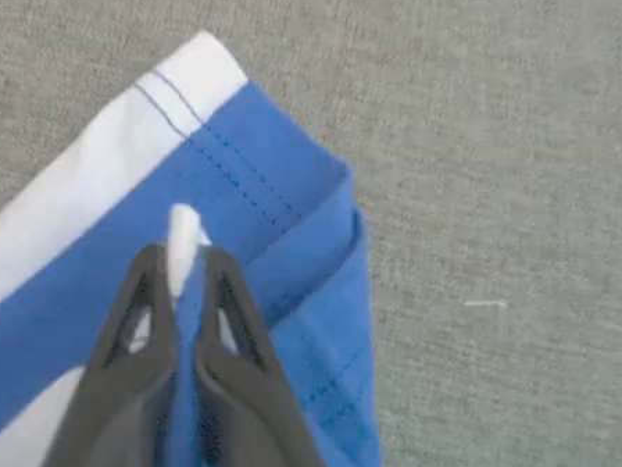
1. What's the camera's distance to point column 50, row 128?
137 millimetres.
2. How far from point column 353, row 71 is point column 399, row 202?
I get 32 millimetres.
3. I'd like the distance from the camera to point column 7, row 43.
Its depth is about 142 millimetres.
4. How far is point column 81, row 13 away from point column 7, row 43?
Around 18 millimetres, point to point.
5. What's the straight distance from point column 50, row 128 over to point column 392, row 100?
I get 74 millimetres.
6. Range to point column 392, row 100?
155 millimetres or so.
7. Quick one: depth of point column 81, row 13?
Somewhere near 148 millimetres.
